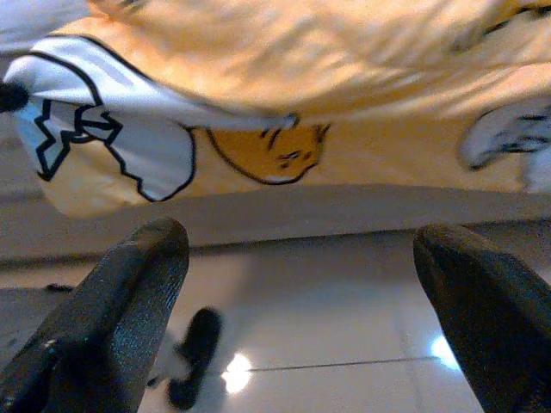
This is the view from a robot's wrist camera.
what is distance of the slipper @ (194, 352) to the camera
24.5 in
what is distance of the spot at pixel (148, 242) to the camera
3.1 in
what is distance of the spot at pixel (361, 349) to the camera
24.6 in
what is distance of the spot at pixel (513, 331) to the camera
2.5 in
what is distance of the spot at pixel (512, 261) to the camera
2.8 in
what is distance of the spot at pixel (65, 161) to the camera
14.2 in
